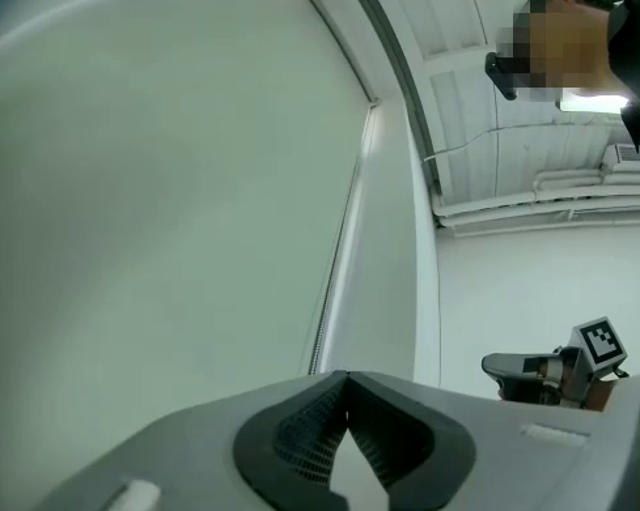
viewer distance to point (399, 333) (inches): 14.1
closer to viewer point (378, 103) vs point (449, 284): point (378, 103)
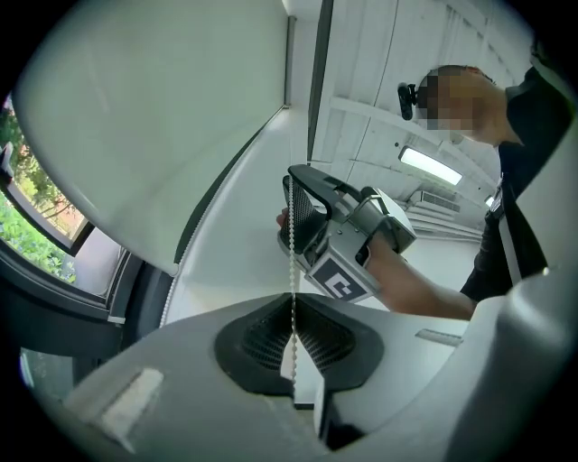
viewer distance to point (329, 120) (inches): 47.0
closer to viewer point (267, 189) vs point (213, 226): point (213, 226)
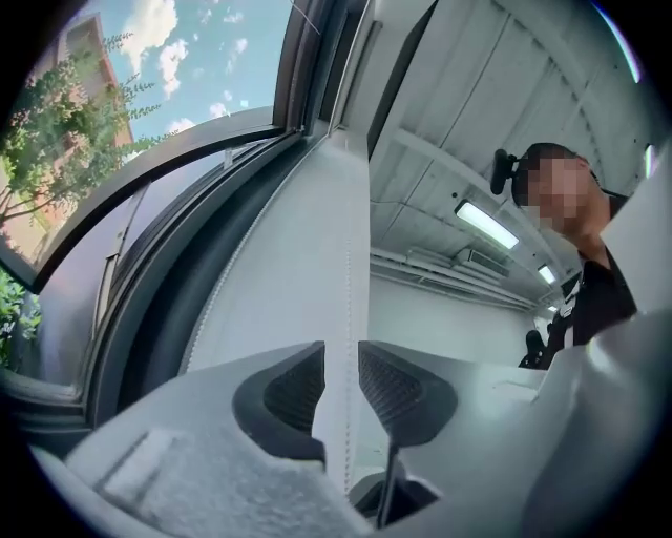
viewer distance to point (340, 262) (inches): 10.6
closer to viewer point (426, 197) vs point (362, 161): point (362, 161)
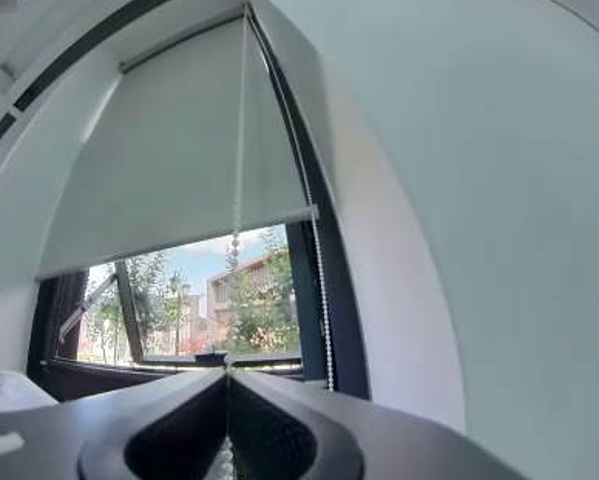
viewer distance to point (148, 185) (inches): 17.4
closer to viewer point (343, 65) vs point (76, 337): point (343, 65)
